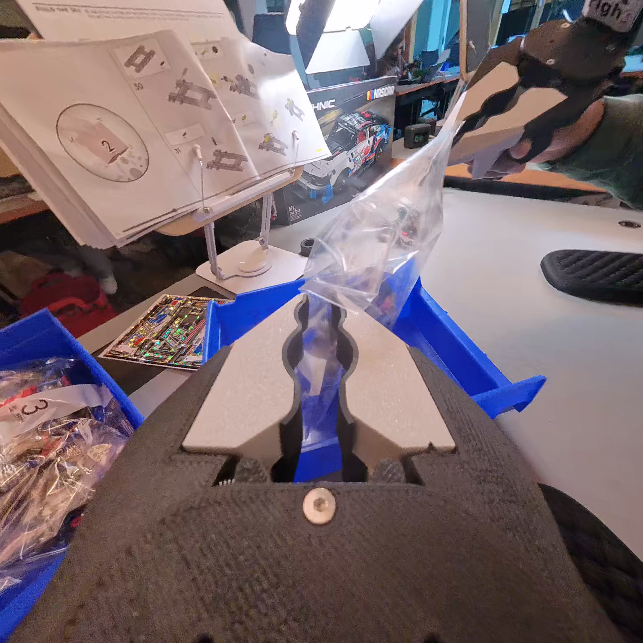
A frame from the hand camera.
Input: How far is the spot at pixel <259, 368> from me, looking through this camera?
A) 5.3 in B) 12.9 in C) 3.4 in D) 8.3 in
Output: C)
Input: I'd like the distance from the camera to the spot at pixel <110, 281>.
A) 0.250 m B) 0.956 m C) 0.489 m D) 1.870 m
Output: D)
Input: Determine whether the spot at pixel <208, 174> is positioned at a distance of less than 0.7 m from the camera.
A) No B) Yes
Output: B)
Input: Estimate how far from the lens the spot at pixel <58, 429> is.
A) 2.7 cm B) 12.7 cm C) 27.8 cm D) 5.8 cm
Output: C)
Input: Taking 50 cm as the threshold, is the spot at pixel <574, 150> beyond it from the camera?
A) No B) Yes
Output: A)
